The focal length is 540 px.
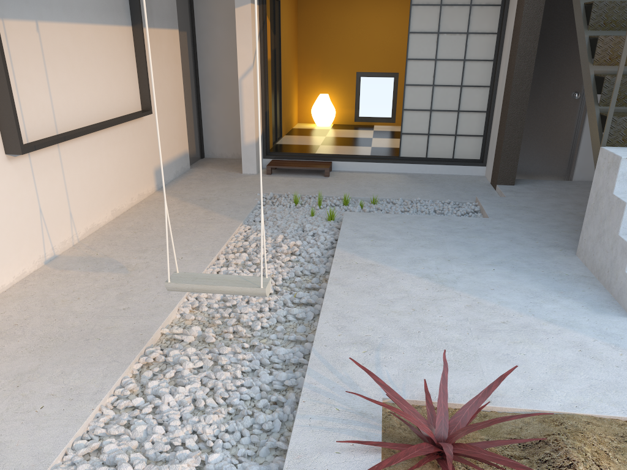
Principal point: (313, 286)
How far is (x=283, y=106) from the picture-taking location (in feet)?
24.5

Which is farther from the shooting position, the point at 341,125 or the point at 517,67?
the point at 341,125

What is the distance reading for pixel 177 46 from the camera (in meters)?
5.69

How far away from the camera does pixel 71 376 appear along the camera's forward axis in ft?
7.96

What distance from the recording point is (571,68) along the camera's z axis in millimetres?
5350

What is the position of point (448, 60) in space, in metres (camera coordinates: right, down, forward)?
(1.44, -2.41, 5.76)

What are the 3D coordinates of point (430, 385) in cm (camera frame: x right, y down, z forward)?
(49, 42, 229)

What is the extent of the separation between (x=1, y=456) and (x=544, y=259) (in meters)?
3.24

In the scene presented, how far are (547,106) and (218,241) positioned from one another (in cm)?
374

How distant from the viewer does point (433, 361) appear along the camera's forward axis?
8.04 feet

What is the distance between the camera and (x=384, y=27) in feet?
26.7

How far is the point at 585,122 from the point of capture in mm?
5441

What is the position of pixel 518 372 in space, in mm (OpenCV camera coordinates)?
(902, 380, 2381)

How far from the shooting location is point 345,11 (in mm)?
8112

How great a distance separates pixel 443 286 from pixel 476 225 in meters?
1.27

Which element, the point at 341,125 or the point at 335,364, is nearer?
the point at 335,364

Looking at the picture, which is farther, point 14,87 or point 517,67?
point 517,67

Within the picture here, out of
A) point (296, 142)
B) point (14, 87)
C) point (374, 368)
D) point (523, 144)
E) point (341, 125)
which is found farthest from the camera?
point (341, 125)

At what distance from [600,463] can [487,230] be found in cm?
259

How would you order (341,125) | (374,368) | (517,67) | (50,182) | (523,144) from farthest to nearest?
1. (341,125)
2. (523,144)
3. (517,67)
4. (50,182)
5. (374,368)

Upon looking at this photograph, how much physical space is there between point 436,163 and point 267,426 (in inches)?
185

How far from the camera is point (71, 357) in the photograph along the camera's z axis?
257cm

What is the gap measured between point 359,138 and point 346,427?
20.2ft
